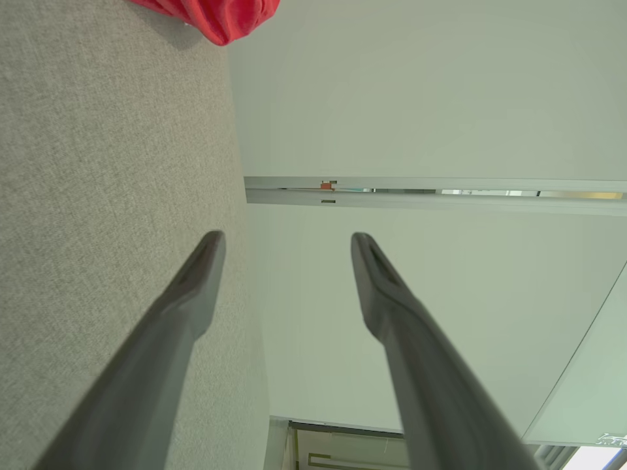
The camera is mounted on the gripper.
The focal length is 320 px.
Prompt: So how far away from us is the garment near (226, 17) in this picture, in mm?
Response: 197 millimetres.

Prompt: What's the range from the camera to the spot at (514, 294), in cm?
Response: 91.5 centimetres.

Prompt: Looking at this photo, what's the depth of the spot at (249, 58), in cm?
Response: 63.4 centimetres.

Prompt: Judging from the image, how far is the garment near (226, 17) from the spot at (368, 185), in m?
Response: 0.605 metres.

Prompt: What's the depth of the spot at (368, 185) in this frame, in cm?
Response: 77.2 centimetres.

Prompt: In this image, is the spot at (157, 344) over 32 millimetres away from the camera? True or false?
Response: True.

